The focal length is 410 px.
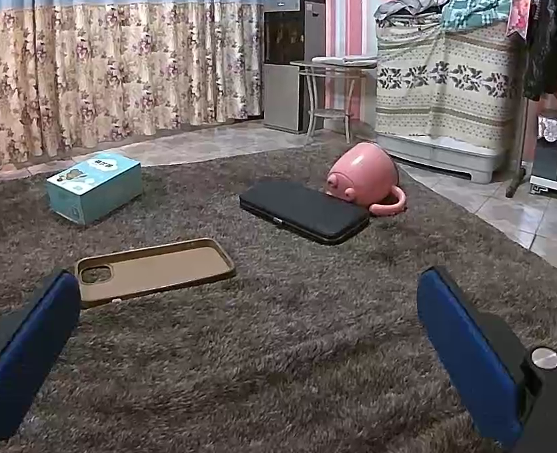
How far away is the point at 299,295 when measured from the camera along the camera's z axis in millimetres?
356

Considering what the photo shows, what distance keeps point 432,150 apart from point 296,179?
1.789 meters

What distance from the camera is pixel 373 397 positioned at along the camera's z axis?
0.250m

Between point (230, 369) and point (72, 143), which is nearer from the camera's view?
point (230, 369)

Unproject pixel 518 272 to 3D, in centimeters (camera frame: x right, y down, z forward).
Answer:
(23.8, 5.5, 36.0)

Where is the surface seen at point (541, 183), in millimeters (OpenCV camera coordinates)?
(1378, -161, 1829)

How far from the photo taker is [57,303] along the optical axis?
0.088m

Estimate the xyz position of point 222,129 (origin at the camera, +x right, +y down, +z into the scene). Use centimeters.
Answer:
(-41.6, -72.3, 299.6)

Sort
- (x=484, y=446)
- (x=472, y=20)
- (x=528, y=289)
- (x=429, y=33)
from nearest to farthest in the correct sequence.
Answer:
(x=484, y=446)
(x=528, y=289)
(x=472, y=20)
(x=429, y=33)

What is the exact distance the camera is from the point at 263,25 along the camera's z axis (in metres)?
2.861

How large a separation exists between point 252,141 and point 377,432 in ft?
8.535

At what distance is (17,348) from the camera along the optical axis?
7.0 cm

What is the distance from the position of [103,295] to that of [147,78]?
2542 millimetres

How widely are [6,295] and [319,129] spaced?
2821 mm

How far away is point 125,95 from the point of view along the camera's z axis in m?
2.480

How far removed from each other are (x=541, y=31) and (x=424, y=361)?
6.162ft

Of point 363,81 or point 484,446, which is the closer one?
point 484,446

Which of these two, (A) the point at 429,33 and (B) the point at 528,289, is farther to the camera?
(A) the point at 429,33

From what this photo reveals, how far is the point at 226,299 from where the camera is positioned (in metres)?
0.345

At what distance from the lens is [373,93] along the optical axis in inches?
103.36

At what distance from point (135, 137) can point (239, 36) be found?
111.3 cm

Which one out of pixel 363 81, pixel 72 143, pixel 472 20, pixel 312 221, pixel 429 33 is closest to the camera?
pixel 312 221

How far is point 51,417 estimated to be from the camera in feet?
0.713
